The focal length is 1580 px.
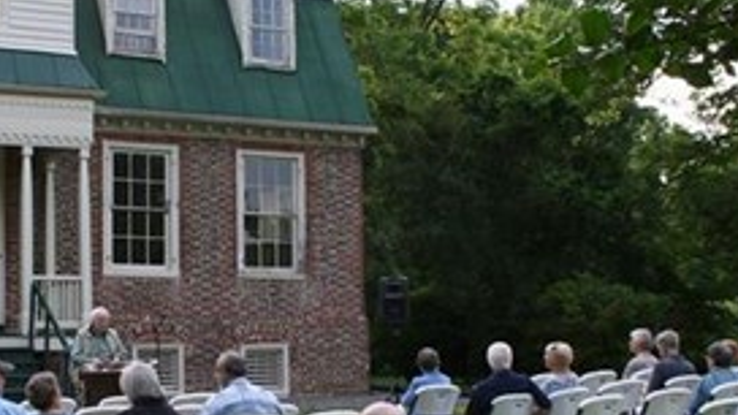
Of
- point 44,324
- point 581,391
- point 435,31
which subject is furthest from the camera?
point 435,31

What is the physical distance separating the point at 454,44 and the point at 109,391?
18405mm

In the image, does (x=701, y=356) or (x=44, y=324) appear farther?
(x=701, y=356)

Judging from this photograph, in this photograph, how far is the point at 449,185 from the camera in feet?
88.1

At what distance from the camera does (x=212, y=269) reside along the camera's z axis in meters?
21.7

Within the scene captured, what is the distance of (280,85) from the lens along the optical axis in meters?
22.5

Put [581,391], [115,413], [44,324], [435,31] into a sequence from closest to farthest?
1. [115,413]
2. [581,391]
3. [44,324]
4. [435,31]

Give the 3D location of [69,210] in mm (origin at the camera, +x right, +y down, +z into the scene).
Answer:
(-3931, 38, 20560)

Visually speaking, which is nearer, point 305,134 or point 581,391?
point 581,391

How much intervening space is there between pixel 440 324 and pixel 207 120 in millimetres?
7997

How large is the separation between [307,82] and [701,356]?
864 cm

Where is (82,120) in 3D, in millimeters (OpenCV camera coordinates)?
(-3578, -1086, 19599)

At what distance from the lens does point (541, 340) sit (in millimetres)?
26329

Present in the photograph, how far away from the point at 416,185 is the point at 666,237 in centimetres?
419

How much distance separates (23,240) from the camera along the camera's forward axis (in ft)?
64.3

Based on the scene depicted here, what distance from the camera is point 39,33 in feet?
65.5

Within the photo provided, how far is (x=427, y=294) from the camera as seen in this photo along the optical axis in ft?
90.1

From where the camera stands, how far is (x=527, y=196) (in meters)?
26.6

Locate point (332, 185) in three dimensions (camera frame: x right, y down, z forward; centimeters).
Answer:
(-53, -31, 2289)

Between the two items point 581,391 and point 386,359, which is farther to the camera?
point 386,359

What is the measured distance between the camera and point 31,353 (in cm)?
1904

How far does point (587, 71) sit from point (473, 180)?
22677 millimetres

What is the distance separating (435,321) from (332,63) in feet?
21.3
